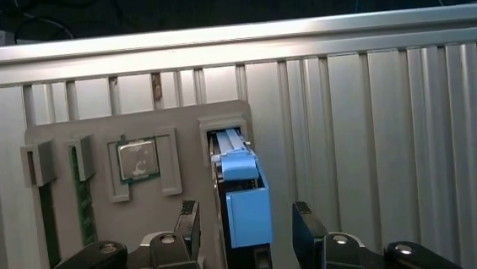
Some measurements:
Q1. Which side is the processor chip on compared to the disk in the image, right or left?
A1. left

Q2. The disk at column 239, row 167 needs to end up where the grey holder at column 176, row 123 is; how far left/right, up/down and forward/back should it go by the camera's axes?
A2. left by 51 millimetres; up by 3 millimetres; forward by 155 millimetres

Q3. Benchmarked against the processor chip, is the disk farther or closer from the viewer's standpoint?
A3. closer

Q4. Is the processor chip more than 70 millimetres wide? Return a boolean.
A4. false

